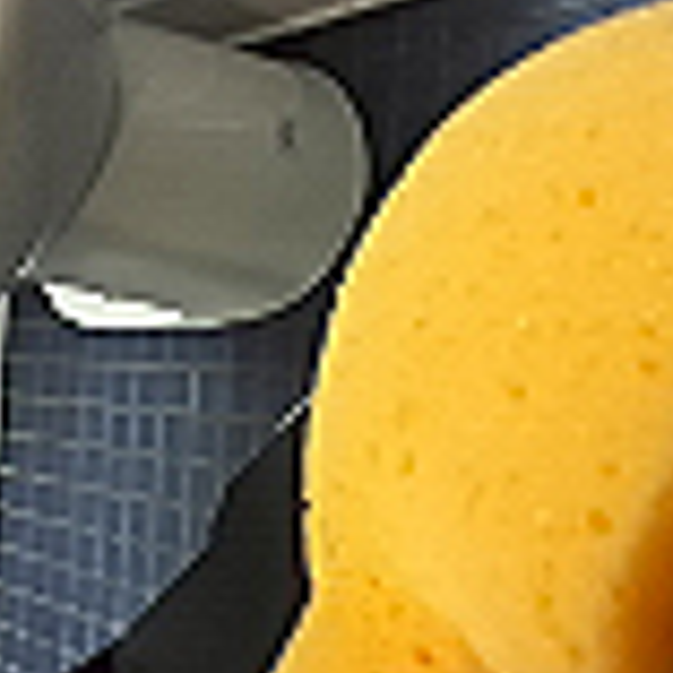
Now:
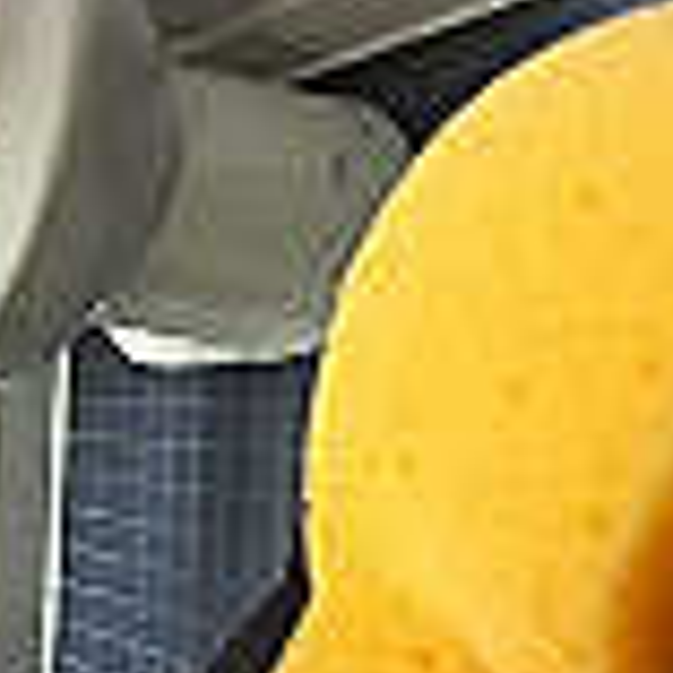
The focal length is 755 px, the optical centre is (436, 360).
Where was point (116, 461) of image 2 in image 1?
[51, 427]
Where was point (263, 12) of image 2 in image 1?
out of view
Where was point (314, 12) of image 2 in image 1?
out of view
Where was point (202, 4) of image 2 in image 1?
out of view
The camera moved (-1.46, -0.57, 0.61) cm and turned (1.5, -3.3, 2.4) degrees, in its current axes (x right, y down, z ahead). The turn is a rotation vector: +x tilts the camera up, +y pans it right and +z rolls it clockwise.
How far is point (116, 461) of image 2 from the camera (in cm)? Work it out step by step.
Match in image 1: (51, 427)
Lens distortion: small
Without the rotation = (51, 427) rotated by (-1.5, 3.3, -2.4) degrees = (107, 460)
Parallax in x = 107 - 116 = -9 px, too small to triangulate
Depth ≈ 101.6 cm
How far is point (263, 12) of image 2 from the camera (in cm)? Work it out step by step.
Match in image 1: out of view, so can't triangulate
Depth ≈ 74.1 cm
